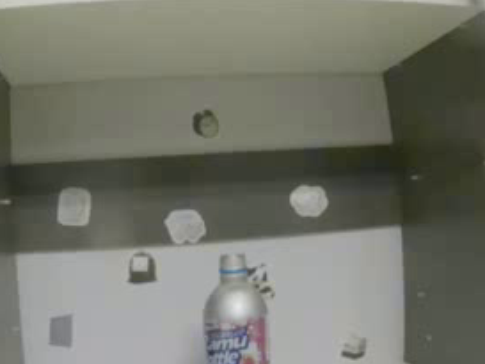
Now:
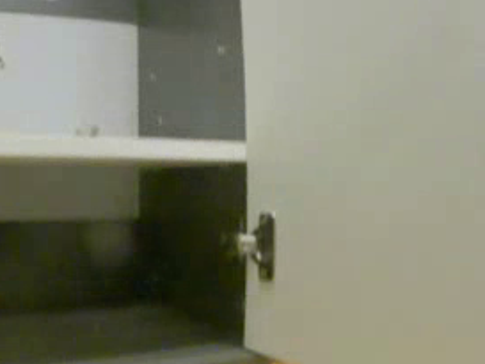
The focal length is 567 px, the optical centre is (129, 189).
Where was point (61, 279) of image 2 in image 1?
out of view
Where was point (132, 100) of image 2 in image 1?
[398, 313]
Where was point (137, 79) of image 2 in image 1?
[403, 288]
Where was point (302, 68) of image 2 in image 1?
out of view
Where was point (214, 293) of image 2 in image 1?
out of view
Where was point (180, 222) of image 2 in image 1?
out of view
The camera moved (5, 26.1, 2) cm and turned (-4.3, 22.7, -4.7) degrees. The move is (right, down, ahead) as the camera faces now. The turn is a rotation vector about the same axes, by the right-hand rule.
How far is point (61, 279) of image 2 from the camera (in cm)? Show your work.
Match in image 1: out of view, so can't triangulate
Depth by eye ≈ 68.2 cm
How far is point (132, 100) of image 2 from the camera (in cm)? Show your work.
Match in image 1: (398, 313)
Lens distortion: too large to triangulate
Depth by eye ≈ 73.8 cm
